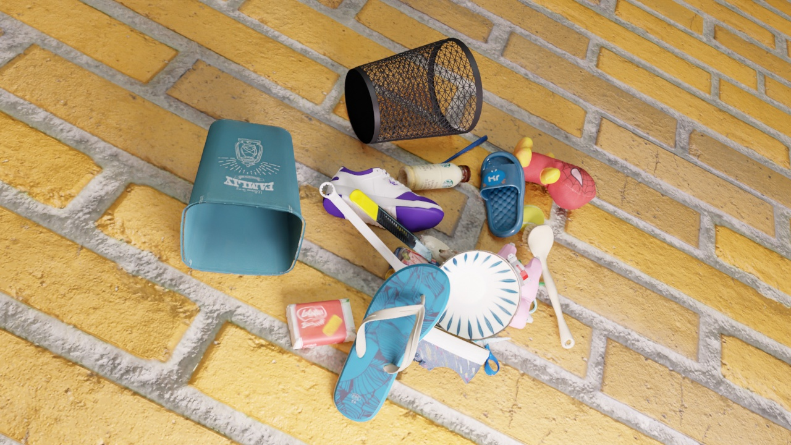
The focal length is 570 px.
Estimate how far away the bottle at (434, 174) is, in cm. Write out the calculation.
Edge pixels: (397, 179), (470, 173)
Physical size across the line of sight ≈ 16.1 cm
Size in pixels = sqrt((470 - 397)^2 + (179 - 173)^2) = 73 px
Depth = focal length * physical size / size in pixels = 570 * 16.1 / 73 = 125.7 cm
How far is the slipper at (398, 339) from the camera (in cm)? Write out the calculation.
Edge pixels: (435, 265), (338, 410)
Physical size across the line of sight ≈ 29.2 cm
Size in pixels = sqrt((435 - 338)^2 + (410 - 265)^2) = 174 px
Depth = focal length * physical size / size in pixels = 570 * 29.2 / 174 = 95.7 cm
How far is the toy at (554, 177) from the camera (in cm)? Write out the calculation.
Edge pixels: (513, 152), (591, 199)
Physical size across the line of sight ≈ 21.6 cm
Size in pixels = sqrt((591 - 513)^2 + (199 - 152)^2) = 91 px
Depth = focal length * physical size / size in pixels = 570 * 21.6 / 91 = 135.3 cm
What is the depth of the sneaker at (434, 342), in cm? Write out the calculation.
Edge pixels: (357, 331), (490, 351)
Physical size across the line of sight ≈ 24.2 cm
Size in pixels = sqrt((490 - 357)^2 + (351 - 331)^2) = 134 px
Depth = focal length * physical size / size in pixels = 570 * 24.2 / 134 = 102.9 cm
